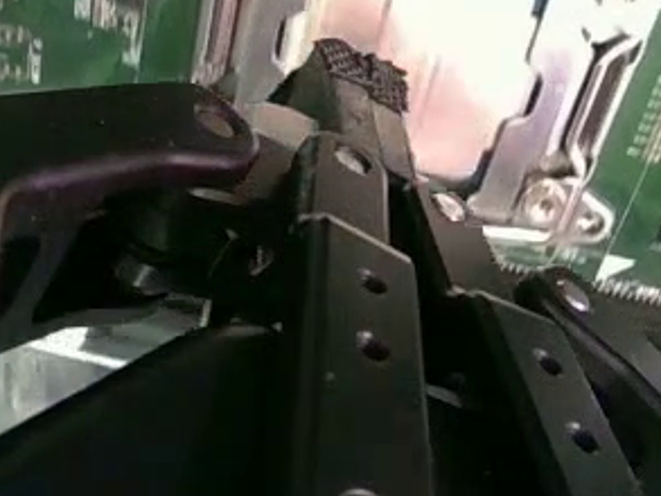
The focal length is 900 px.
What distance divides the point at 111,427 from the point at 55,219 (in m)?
0.028

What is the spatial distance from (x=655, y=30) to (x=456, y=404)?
0.106 metres

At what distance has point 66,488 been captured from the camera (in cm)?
6.5

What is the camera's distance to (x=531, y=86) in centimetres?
17.2

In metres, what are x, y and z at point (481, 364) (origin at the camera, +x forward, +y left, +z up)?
(0.098, -0.016, -0.012)

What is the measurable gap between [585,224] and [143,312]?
11.7 centimetres

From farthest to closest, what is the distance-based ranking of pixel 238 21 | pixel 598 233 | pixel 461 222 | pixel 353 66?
pixel 598 233
pixel 238 21
pixel 353 66
pixel 461 222

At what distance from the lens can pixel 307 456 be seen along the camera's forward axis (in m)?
0.068

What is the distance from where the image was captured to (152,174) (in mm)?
98

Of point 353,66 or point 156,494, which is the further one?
point 353,66

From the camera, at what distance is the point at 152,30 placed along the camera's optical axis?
0.179 m

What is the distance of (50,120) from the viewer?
92 millimetres

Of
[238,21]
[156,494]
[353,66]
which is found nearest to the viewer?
[156,494]

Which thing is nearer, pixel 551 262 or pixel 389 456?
pixel 389 456

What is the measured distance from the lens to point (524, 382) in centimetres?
9.1

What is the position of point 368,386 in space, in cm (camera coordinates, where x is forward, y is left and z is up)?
(7.9, -0.3, -1.2)

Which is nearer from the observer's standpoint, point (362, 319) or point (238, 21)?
point (362, 319)

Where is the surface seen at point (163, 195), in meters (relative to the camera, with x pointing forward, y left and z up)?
(0.103, 0.019, 0.006)

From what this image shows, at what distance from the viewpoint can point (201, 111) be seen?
0.361ft

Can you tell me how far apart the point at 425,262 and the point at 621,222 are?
9.5cm

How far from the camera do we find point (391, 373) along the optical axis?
8.2cm

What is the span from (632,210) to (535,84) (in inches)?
1.57

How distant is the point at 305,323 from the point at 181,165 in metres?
0.027
